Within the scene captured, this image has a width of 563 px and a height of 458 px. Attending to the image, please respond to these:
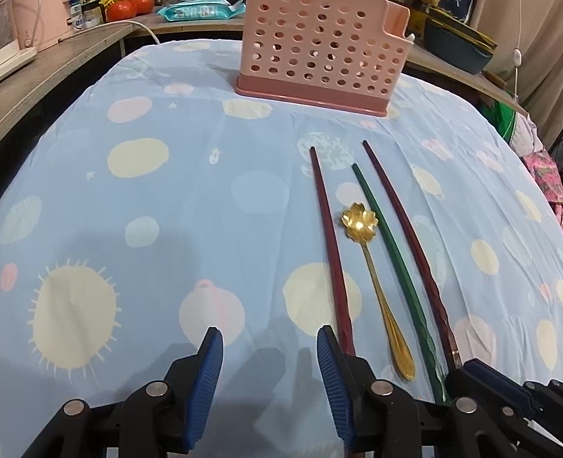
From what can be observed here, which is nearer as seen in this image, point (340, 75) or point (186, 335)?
point (186, 335)

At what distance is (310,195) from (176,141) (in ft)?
0.40

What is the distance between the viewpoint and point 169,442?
0.06 meters

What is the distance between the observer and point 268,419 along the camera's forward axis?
0.12 m

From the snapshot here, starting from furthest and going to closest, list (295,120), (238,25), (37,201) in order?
(238,25) → (295,120) → (37,201)

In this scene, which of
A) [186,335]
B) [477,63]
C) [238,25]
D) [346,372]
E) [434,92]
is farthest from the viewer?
[477,63]

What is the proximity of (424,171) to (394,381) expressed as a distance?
201 millimetres

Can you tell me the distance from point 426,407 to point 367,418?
2.1cm

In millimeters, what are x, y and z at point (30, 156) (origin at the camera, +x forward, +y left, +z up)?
(204, 249, 82)

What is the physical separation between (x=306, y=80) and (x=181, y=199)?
0.20 meters

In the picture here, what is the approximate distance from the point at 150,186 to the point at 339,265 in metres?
0.14

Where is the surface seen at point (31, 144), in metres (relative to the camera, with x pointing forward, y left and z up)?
(0.230, 0.282, 0.107)

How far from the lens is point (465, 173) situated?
27.7 cm

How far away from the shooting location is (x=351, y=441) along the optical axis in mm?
60

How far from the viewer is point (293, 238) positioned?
18.3 centimetres

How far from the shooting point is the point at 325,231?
0.19 meters

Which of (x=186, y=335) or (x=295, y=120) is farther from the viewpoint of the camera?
(x=295, y=120)

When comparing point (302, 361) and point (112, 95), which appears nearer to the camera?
point (302, 361)

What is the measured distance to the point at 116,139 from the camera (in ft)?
0.73

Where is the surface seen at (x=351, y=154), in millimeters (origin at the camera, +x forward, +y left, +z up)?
(249, -62, 67)

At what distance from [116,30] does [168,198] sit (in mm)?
461

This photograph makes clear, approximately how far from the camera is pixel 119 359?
11.9 cm

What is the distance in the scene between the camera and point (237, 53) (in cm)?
39.1
